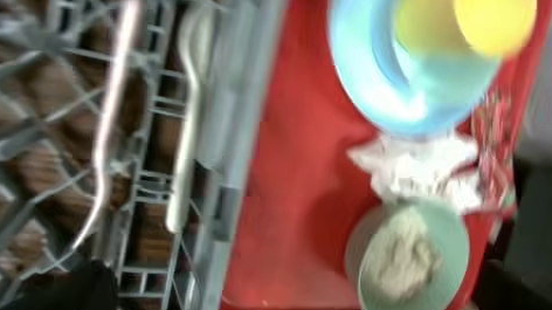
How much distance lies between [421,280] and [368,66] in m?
0.21

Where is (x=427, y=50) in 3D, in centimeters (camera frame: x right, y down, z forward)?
(12.2, -8.4, 29.6)

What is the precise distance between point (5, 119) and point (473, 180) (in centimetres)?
39.0

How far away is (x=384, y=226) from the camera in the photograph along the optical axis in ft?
1.05

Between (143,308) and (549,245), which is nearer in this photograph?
(143,308)

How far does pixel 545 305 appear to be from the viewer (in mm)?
68

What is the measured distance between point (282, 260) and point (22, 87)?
0.753 ft

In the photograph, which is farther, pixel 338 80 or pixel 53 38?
pixel 338 80

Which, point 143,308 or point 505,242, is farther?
point 505,242

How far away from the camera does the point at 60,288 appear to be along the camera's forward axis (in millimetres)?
79

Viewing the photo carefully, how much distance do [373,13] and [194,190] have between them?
200 millimetres

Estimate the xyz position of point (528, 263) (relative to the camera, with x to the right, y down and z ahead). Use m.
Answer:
(0.302, 0.130, 0.437)

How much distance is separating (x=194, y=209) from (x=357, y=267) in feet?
0.48

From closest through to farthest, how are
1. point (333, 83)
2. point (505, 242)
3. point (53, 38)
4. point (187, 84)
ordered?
point (53, 38) < point (187, 84) < point (333, 83) < point (505, 242)

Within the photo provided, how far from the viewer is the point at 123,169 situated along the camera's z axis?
0.863 ft

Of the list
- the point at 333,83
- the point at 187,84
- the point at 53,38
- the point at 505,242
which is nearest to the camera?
the point at 53,38

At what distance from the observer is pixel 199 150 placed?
0.843ft

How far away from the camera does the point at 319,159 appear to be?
0.32 m

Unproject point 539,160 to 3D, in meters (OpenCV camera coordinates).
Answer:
(0.290, 0.007, 0.398)

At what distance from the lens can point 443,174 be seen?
347 millimetres

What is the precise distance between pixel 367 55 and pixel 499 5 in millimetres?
102

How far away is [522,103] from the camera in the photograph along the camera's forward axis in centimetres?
37.5

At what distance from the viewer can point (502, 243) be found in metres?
0.41
